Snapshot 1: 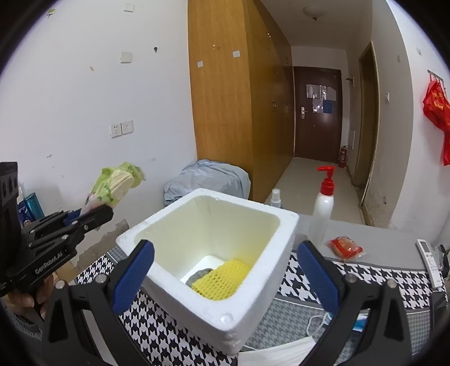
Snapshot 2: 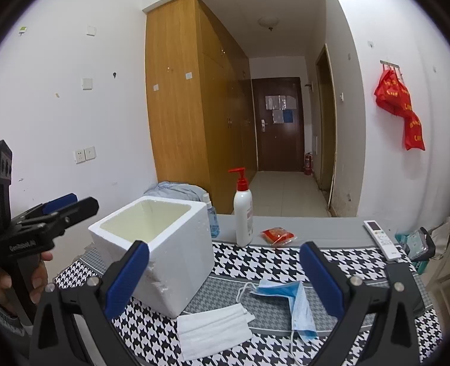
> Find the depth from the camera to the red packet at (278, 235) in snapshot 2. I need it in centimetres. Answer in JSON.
{"result_cm": 44.1}
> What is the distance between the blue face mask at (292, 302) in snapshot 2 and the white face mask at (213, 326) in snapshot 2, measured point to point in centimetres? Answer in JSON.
{"result_cm": 13.6}
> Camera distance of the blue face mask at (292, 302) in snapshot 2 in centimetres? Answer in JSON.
{"result_cm": 23.7}
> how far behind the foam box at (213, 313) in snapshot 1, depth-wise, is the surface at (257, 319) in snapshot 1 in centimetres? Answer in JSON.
{"result_cm": 6.7}
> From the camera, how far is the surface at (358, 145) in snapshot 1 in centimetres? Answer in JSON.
{"result_cm": 204.7}
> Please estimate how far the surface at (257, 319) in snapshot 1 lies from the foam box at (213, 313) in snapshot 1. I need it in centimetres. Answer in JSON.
{"result_cm": 11.0}
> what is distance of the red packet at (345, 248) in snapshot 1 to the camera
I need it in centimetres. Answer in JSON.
{"result_cm": 30.6}
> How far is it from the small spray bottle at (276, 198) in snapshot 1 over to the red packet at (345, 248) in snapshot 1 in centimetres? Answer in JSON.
{"result_cm": 20.4}
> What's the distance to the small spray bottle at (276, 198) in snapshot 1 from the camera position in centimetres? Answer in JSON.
{"result_cm": 35.9}
